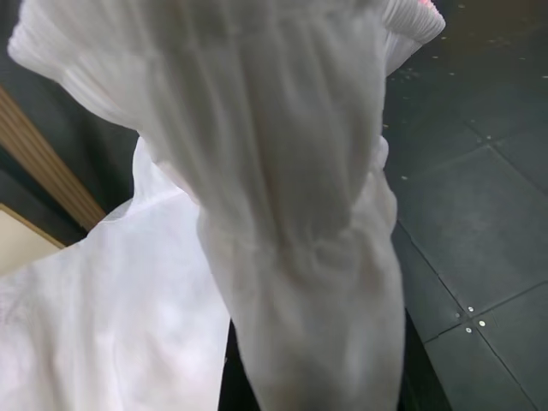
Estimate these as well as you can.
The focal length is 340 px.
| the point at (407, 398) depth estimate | 6.1 centimeters |
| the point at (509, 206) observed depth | 93.6 centimeters |
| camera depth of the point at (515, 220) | 91.3 centimeters |
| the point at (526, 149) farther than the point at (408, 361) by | 97.3 centimeters |
